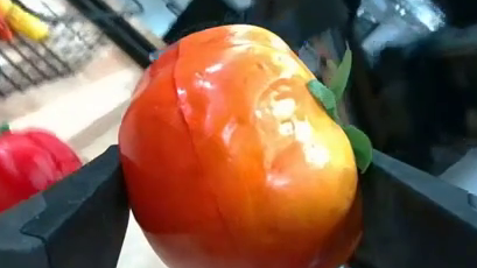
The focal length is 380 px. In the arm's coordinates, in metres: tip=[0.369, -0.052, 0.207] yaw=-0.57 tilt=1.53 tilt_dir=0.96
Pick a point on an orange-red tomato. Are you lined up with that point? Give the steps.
Orange-red tomato: at (237, 152)
Going straight down, the gripper lands at: (243, 161)
Error right in the image ≈ -0.015 m
Error up in the image ≈ -0.024 m (measured parallel to the ground, though from here the point appears above the landing spot)
Image right, in the arm's axes = (cos(yaw), sin(yaw)) = (cos(-0.57), sin(-0.57)) = (0.842, -0.540)
Image up, in the arm's axes = (-sin(yaw), cos(yaw)) = (0.540, 0.842)
Move = error right * image right + error up * image up = -0.015 * (0.842, -0.540) + (-0.024) * (0.540, 0.842) = (-0.026, -0.012) m
Goal = tip + move = (0.369, -0.052) + (-0.026, -0.012) = (0.343, -0.064) m
Distance to move = sqrt((-0.026)^2 + (-0.012)^2) = 0.029 m
Lined up (within 0.02 m)? 0.029 >= 0.02, so no
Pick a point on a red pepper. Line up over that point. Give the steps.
Red pepper: at (25, 160)
Going straight down, the gripper lands at: (243, 161)
Error right in the image ≈ -0.048 m
Error up in the image ≈ 0.121 m
Image right, in the arm's axes = (cos(yaw), sin(yaw)) = (cos(-0.57), sin(-0.57)) = (0.842, -0.540)
Image up, in the arm's axes = (-sin(yaw), cos(yaw)) = (0.540, 0.842)
Move = error right * image right + error up * image up = -0.048 * (0.842, -0.540) + 0.121 * (0.540, 0.842) = (0.025, 0.128) m
Goal = tip + move = (0.369, -0.052) + (0.025, 0.128) = (0.394, 0.076) m
Distance to move = sqrt(0.025^2 + 0.128^2) = 0.130 m
Lined up already (within 0.02 m)? 0.130 >= 0.02, so no
